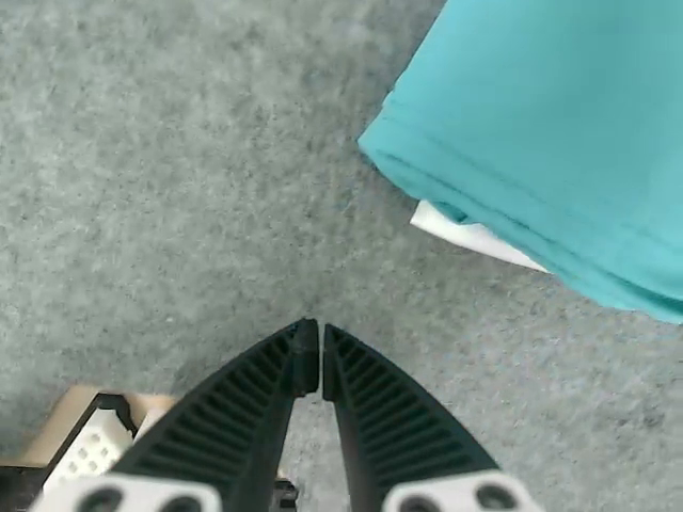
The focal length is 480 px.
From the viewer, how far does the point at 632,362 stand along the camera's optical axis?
0.891 feet

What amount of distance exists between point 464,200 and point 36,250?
199 mm

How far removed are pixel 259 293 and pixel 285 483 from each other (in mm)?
117

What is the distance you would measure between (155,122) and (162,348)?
0.368 ft

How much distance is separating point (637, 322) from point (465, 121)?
16.9 cm

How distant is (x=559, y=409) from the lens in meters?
0.279

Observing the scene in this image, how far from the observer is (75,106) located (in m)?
0.212

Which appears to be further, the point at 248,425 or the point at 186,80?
the point at 186,80

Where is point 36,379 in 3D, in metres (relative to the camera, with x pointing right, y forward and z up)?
(-0.163, 0.249, -0.064)

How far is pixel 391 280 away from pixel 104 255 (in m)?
0.141

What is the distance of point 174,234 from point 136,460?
0.542 feet

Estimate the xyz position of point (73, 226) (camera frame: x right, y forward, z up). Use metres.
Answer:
(-0.131, 0.228, 0.014)

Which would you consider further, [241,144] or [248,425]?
[241,144]

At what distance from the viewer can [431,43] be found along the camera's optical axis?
17.3 cm

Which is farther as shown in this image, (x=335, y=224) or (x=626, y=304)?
(x=335, y=224)

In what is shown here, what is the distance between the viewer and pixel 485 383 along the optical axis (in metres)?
0.270

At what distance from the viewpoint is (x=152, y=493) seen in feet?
0.232

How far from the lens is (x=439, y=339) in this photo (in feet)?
0.850

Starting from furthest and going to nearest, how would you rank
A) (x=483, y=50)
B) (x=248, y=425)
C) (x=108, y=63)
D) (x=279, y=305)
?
(x=279, y=305) → (x=108, y=63) → (x=483, y=50) → (x=248, y=425)

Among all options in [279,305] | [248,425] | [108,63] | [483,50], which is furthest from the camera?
[279,305]

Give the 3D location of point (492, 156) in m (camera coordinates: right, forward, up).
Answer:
(0.052, 0.178, 0.037)

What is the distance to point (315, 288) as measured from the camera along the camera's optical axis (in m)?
0.245

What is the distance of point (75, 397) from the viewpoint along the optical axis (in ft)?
0.834
